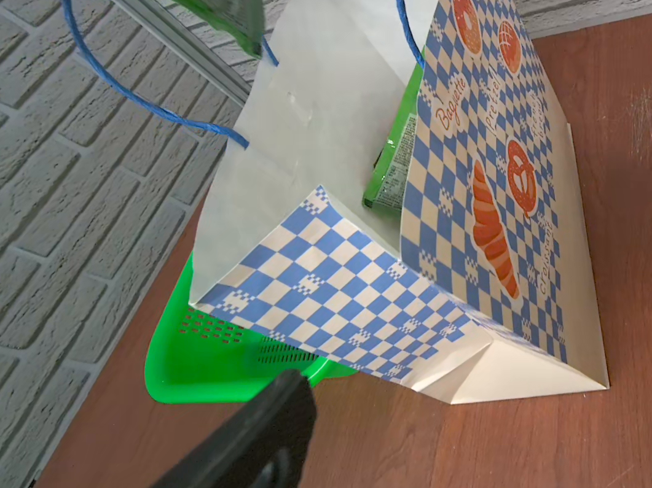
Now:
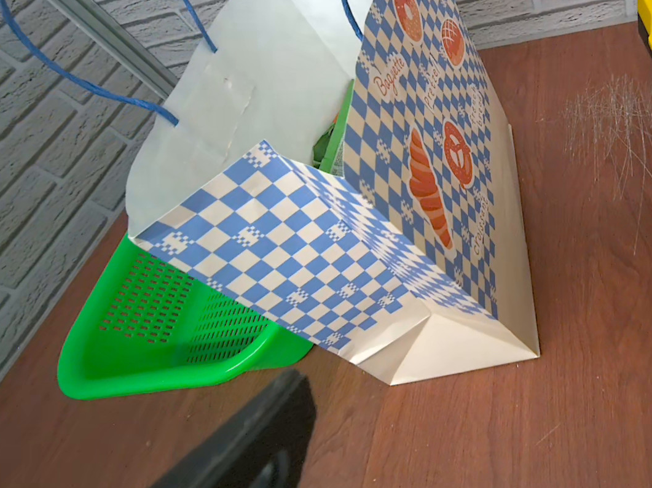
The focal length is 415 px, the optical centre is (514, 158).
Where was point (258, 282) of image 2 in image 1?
[320, 328]
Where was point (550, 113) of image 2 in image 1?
[612, 110]
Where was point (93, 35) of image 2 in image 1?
[163, 39]
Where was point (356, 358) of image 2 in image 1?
[417, 385]
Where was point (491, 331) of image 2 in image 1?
[557, 364]
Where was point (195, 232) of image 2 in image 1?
[255, 288]
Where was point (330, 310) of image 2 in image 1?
[392, 345]
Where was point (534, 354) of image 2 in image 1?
[603, 386]
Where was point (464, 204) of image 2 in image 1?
[528, 237]
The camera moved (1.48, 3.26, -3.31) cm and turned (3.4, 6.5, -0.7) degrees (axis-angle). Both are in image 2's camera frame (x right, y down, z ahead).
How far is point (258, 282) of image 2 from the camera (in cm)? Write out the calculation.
In image 1: (320, 328)
Lens distortion: small, but non-square pixels can throw off triangulation
Depth by eye ≈ 24.3 cm
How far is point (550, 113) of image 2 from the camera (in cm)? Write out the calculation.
In image 1: (612, 110)
Lens distortion: small
Corrected for the turn = (612, 110) rotated by (-3.4, -6.5, 0.7) degrees = (563, 136)
Shift in y = 136 - 113 = 23 px
Pixels from centre = 136 - 158 = -22 px
Depth = (focal length × move down - pixels from centre × move ahead) / shift = (415 × 3.26 - (-22) × (-3.31)) / 23 = (1352.9 - 72.82) / 23 = 1280.08 / 23 = 55.7 cm
